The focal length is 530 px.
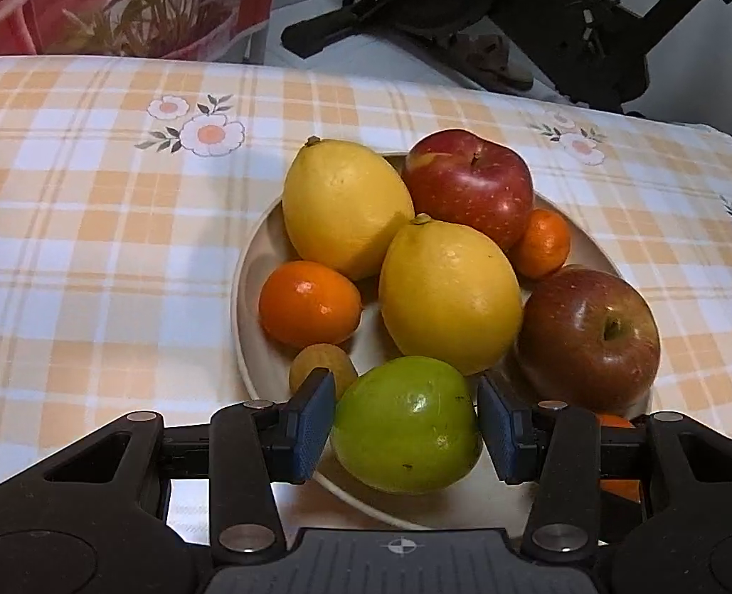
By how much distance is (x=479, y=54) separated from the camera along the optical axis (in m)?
1.269

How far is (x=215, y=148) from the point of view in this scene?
287 mm

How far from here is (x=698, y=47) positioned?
1.018 meters

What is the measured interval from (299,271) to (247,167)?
0.105 m

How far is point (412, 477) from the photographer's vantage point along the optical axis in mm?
146

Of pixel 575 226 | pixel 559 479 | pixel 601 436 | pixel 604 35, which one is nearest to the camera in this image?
pixel 559 479

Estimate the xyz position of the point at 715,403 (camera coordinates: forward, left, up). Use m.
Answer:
(0.257, -0.201, -0.067)

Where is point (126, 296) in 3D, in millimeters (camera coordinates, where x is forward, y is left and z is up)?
(224, 108, -1)

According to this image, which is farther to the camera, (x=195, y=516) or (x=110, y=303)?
(x=110, y=303)

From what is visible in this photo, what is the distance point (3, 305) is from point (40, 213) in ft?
0.185

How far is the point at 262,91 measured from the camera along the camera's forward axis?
32.8 centimetres

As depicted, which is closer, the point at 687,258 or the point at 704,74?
the point at 687,258

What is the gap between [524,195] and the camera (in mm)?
237

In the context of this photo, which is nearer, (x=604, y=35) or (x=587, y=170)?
(x=587, y=170)

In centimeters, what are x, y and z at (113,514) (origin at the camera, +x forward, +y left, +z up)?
(6.4, 3.6, -3.1)

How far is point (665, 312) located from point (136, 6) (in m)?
0.713

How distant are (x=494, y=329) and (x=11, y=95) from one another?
328mm

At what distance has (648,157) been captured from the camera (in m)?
0.390

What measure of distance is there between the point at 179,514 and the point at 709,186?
463mm

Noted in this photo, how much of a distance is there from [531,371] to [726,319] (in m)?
0.193

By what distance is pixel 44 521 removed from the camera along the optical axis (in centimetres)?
6.0

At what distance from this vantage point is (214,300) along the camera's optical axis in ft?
0.766

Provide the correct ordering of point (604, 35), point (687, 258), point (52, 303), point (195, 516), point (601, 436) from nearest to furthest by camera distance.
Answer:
point (601, 436) < point (195, 516) < point (52, 303) < point (687, 258) < point (604, 35)
